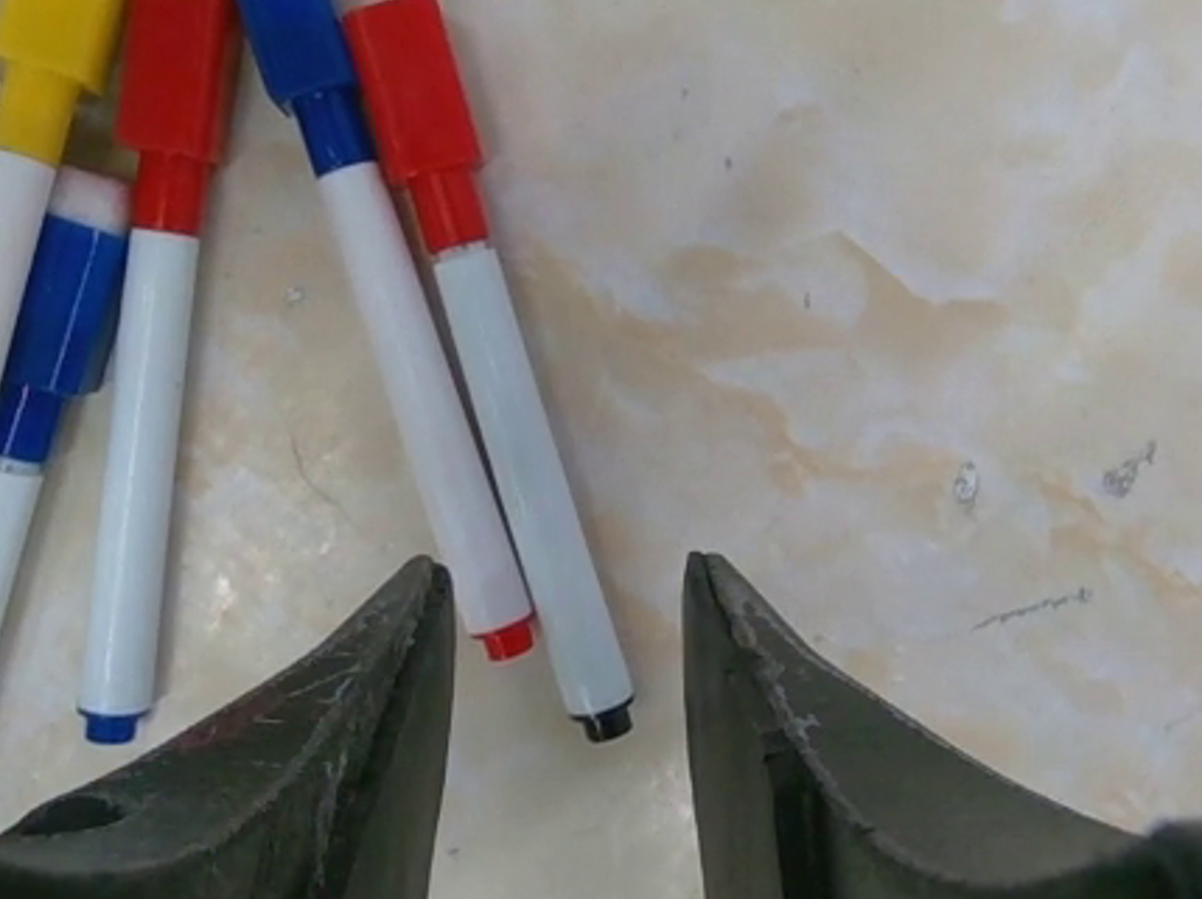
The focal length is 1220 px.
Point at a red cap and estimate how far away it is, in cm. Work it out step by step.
Location: (183, 4)
Edges: (121, 96), (227, 105)
Apparent size = sqrt((227 - 121)^2 + (105 - 96)^2) = 106 px
Real size ≈ 1.3 cm
Distance = focal length * real size / apparent size = 1220 * 1.3 / 106 = 15.0 cm
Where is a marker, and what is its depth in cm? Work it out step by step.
Location: (421, 121)
Edges: (386, 0), (606, 741)
Apparent size = sqrt((606 - 386)^2 + (741 - 0)^2) = 773 px
Real size ≈ 10.6 cm
Distance = focal length * real size / apparent size = 1220 * 10.6 / 773 = 16.7 cm
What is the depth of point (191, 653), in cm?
17.4
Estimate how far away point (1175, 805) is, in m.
0.187
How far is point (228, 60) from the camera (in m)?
0.161
